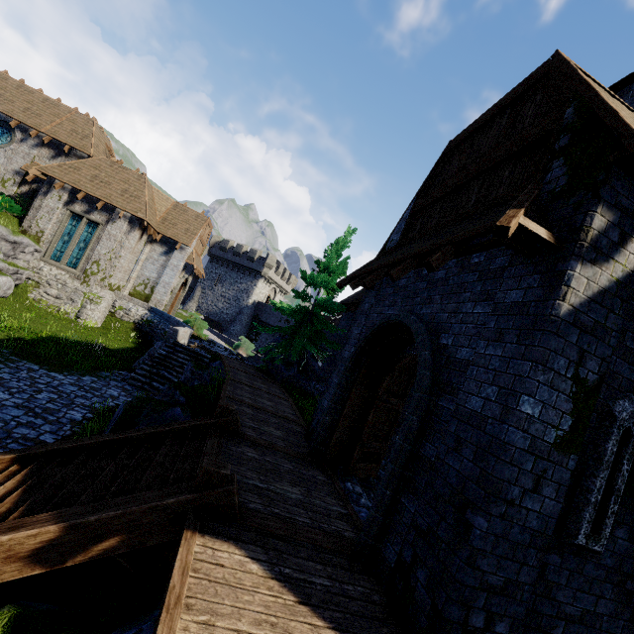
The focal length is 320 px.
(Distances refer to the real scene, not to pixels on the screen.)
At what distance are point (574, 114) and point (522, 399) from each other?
13.8ft

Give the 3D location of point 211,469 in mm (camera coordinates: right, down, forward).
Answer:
(-1396, 2012, 4195)

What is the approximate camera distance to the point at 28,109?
75.5ft

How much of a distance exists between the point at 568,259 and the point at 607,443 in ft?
7.52

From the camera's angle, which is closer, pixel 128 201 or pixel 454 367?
pixel 454 367

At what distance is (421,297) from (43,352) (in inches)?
577

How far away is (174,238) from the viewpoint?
24.6 metres

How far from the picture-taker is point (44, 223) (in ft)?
66.7

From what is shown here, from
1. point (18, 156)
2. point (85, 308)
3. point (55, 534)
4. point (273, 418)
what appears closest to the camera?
point (55, 534)

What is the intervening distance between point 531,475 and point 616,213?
315cm

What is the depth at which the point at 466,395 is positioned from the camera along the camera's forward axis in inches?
165

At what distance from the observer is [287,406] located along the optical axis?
40.5 ft

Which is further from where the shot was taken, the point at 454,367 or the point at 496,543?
the point at 454,367

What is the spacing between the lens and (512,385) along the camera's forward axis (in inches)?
142

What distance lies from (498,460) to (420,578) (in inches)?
66.5

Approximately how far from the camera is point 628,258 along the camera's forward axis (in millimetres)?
3723

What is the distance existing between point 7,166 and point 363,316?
28.9 metres

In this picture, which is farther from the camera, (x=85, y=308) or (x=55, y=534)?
(x=85, y=308)

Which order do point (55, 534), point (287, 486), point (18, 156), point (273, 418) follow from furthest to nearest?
point (18, 156), point (273, 418), point (287, 486), point (55, 534)

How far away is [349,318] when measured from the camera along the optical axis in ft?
66.1

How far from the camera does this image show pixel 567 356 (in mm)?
3525

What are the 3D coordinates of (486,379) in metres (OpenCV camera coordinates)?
(2.13, 0.79, 3.98)

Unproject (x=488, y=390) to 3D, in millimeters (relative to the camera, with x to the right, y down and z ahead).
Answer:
(2103, 903, 3879)
